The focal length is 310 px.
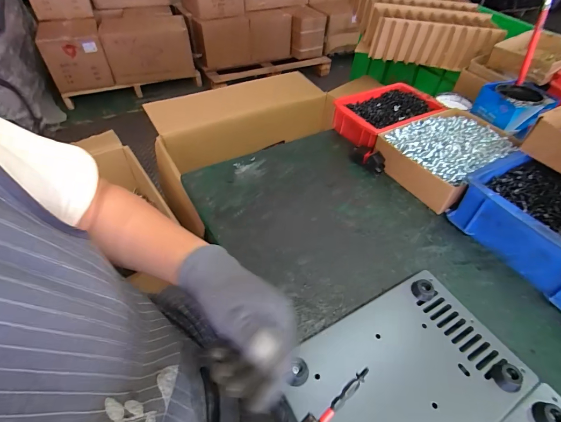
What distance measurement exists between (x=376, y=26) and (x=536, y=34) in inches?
14.68

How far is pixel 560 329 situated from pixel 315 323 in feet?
0.947

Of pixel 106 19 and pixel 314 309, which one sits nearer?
pixel 314 309

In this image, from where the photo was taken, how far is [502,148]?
51.5 centimetres

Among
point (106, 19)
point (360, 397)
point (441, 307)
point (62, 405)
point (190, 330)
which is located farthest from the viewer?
point (106, 19)

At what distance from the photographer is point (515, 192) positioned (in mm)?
444

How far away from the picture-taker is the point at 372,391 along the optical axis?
0.297 metres

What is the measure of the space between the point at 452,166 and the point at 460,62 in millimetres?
523

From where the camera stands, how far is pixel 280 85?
3.293ft

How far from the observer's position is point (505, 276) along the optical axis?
40.5cm

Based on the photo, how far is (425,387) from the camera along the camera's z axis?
30.1cm

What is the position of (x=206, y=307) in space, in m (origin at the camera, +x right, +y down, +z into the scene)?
(-0.062, 0.080, 0.256)

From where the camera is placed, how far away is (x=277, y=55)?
243.5 cm

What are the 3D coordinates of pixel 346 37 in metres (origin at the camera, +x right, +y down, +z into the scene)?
(0.540, -1.406, 2.509)

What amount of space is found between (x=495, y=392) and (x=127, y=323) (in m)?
0.352

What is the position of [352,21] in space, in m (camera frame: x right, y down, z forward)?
(0.562, -1.485, 2.417)

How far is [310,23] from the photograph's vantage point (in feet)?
7.997

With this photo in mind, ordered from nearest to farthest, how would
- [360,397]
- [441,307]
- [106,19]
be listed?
[360,397]
[441,307]
[106,19]

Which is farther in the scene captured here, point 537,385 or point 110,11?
point 110,11

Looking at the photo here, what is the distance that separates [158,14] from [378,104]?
217.7cm

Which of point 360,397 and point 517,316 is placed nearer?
point 360,397

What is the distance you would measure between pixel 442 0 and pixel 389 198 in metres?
0.787

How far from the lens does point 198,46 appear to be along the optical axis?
88.62 inches
